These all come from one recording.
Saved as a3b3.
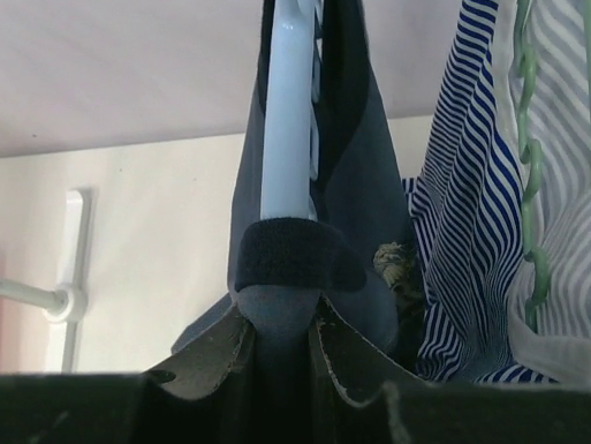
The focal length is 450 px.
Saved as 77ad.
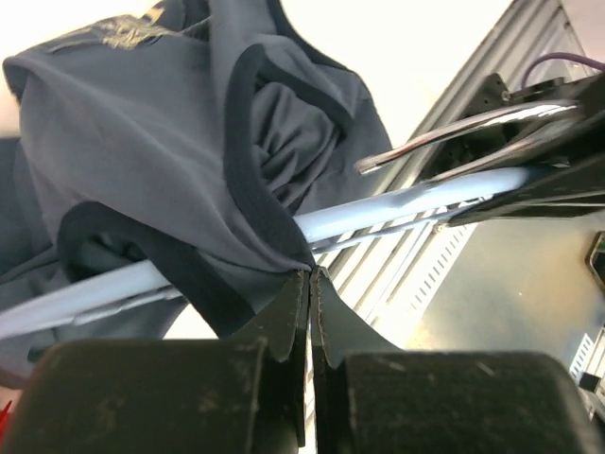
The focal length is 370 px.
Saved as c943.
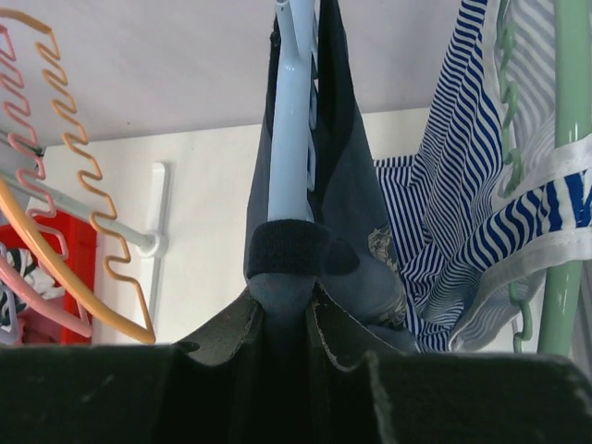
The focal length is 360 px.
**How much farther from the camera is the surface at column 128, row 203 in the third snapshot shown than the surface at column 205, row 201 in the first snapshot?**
11.3cm

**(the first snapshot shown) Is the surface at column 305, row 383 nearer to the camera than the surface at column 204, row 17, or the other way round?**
The surface at column 305, row 383

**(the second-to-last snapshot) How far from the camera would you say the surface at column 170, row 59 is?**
About 24.9cm

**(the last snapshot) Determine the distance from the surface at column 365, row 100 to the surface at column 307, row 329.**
About 66.2cm

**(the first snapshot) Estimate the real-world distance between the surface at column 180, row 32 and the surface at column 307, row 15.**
About 45.3cm

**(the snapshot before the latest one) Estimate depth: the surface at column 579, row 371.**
About 62.7cm

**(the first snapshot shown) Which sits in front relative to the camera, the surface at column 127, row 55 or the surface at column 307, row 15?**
The surface at column 307, row 15

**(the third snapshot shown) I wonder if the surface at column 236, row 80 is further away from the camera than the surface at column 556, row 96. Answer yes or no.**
Yes

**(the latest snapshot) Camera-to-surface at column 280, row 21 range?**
About 12.6cm

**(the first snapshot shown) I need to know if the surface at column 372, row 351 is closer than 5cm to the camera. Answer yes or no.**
No

